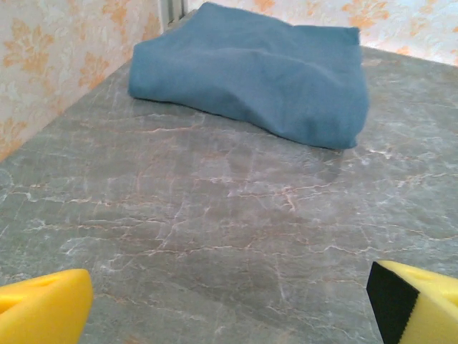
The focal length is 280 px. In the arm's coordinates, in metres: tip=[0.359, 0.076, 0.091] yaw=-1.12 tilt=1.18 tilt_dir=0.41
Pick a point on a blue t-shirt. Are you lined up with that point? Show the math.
Blue t-shirt: pixel (257, 68)
Going straight down, the gripper lands at: (217, 333)
Gap right in the image ≈ 0.030 m
Gap up in the image ≈ 0.204 m
Image right, in the arm's axes = (cos(yaw), sin(yaw)) = (cos(-1.12), sin(-1.12)) = (0.436, -0.900)
Image up, in the arm's axes = (-sin(yaw), cos(yaw)) = (0.900, 0.436)
Move = gap right × image right + gap up × image up = 0.030 × (0.436, -0.900) + 0.204 × (0.900, 0.436) = (0.197, 0.062) m
New position = tip + move = (0.359, 0.076) + (0.197, 0.062) = (0.556, 0.138) m
Length of the move = √(0.197² + 0.062²) = 0.207 m
Lined up (within 0.02 m)? 0.207 ≥ 0.02, so no
